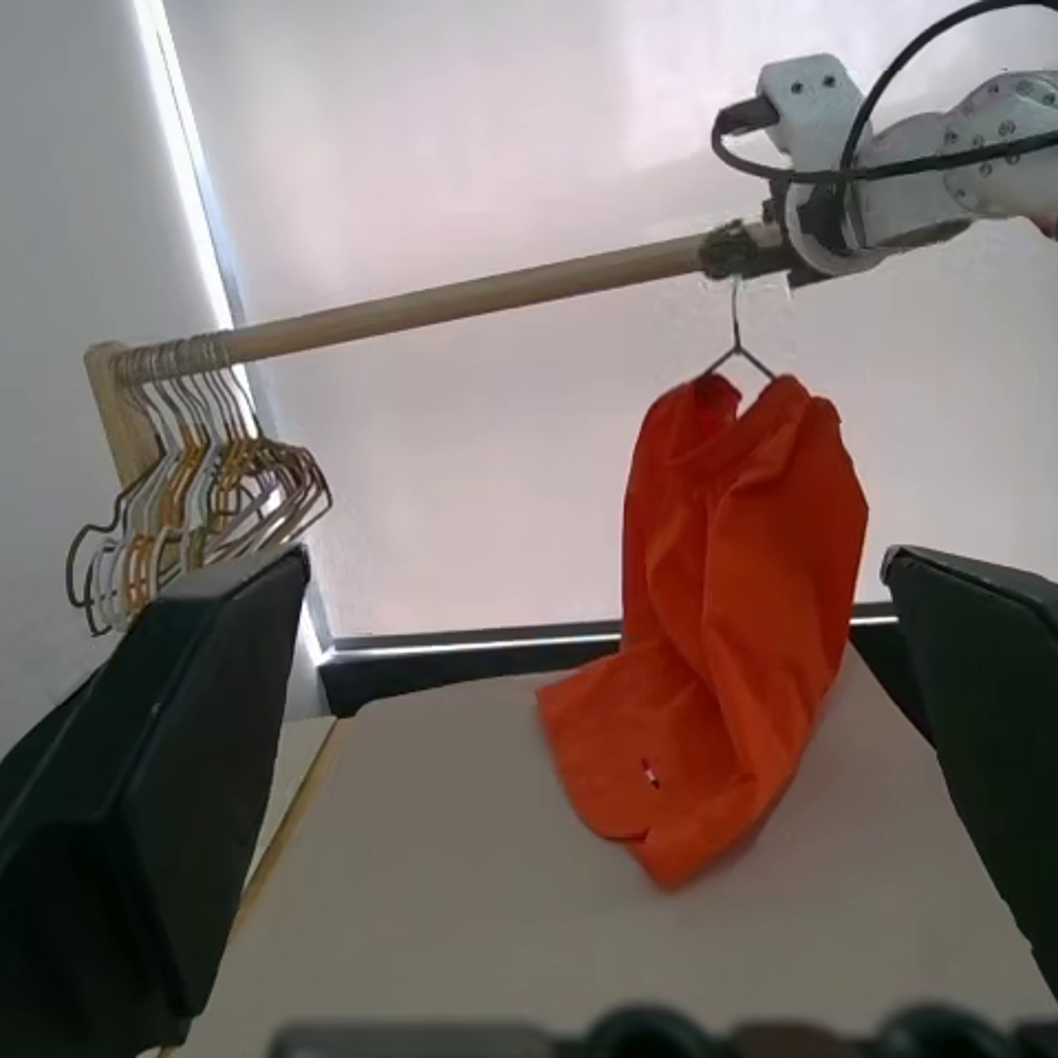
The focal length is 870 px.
Relative to the camera, the cloth sits at a depth of 55 cm.
The estimated length of the cloth is 30 cm.
